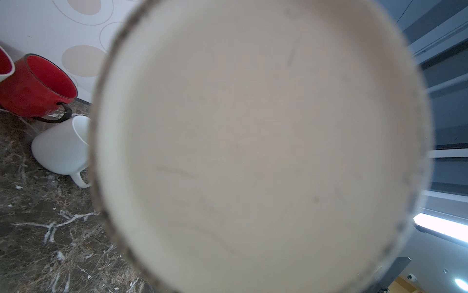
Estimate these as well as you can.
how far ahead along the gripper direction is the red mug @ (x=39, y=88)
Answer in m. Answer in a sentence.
The forward offset of the red mug @ (x=39, y=88) from the gripper's fingertips along the tool axis is 0.248 m.

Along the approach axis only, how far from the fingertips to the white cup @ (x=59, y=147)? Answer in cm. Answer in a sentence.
Depth-wise, along the approach, the white cup @ (x=59, y=147) lies in front of the fingers by 21.0 cm.

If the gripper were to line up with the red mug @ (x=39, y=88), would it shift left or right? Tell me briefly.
The red mug @ (x=39, y=88) lies to the gripper's left.

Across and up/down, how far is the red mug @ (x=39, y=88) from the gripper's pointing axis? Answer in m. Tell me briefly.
You'd move 0.341 m left and 0.045 m up.

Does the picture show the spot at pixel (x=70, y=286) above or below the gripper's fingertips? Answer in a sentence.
The spot at pixel (x=70, y=286) appears below the gripper's fingertips in the picture.

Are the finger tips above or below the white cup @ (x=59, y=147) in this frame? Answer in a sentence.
The finger tips appear below the white cup @ (x=59, y=147) in the frame.

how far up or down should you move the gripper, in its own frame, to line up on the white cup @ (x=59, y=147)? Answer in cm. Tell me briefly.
Shift 4.7 cm down.

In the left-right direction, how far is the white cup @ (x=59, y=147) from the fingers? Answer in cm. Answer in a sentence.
Measured sideways from the fingers, the position of the white cup @ (x=59, y=147) is 31.4 cm left.

